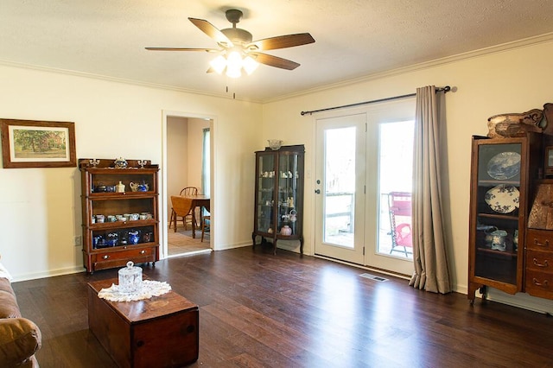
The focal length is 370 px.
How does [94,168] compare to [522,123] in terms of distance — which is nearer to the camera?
[522,123]

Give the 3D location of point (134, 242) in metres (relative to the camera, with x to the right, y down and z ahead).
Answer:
(-1.77, 0.73, 4.56)

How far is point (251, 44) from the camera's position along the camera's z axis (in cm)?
272

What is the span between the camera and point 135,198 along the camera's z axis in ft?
15.0

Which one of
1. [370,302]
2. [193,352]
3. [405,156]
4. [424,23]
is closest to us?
[193,352]

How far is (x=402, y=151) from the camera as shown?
4.23 meters

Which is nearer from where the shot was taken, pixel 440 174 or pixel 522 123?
pixel 522 123

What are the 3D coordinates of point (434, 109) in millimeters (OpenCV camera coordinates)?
(1627, -771, 3773)

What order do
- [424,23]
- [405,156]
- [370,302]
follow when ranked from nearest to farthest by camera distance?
[424,23] → [370,302] → [405,156]

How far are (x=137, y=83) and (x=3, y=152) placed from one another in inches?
67.4

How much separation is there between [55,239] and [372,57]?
4116 mm

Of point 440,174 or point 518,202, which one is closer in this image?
point 518,202

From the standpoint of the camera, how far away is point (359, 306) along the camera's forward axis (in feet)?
11.0

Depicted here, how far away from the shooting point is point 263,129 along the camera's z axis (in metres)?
6.16

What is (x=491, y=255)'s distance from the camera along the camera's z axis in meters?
3.29

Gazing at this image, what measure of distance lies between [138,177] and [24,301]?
1.91 m

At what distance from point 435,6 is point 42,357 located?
3.59 metres

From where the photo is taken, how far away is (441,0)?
2.49 metres

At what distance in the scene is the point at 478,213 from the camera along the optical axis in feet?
10.8

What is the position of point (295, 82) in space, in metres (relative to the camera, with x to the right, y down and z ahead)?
(0.26, -1.34, 4.84)

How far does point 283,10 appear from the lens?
2680 millimetres

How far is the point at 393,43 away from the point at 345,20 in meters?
0.75

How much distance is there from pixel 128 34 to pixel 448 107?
3.16 metres
